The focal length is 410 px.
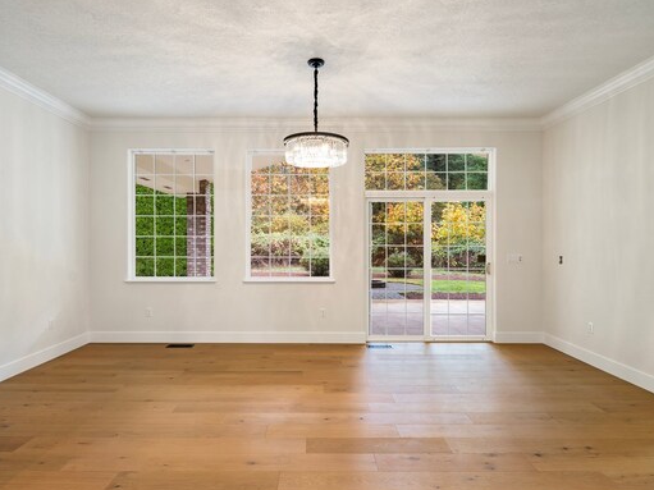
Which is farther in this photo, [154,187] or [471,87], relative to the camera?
[154,187]

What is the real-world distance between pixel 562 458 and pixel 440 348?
2.64m

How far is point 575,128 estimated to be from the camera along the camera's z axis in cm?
484

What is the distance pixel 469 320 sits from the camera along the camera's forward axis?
5.57 meters

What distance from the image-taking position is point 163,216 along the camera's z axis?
553 centimetres

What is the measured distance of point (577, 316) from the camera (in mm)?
4773

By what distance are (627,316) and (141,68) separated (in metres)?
5.18

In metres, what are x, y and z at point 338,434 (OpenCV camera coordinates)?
(0.08, 1.29, 2.78)

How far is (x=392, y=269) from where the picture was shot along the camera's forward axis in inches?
217

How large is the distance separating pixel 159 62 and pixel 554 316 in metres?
5.28

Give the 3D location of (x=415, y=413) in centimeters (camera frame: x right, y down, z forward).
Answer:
(67, 130, 315)

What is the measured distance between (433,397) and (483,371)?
1007 mm

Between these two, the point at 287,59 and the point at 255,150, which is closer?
the point at 287,59

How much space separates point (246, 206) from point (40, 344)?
2808mm

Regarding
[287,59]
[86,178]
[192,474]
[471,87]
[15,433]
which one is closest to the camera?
[192,474]

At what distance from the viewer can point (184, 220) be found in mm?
5545

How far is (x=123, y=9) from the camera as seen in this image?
9.26ft

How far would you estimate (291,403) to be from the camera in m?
3.33

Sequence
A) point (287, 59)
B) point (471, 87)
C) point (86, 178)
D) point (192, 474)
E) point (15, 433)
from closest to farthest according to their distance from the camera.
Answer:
point (192, 474) → point (15, 433) → point (287, 59) → point (471, 87) → point (86, 178)

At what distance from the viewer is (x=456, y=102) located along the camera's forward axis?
4727 millimetres

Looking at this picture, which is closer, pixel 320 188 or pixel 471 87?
pixel 471 87

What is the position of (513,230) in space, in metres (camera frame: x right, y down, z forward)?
(2.46, -0.19, 5.46)

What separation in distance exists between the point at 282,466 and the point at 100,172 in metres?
4.64
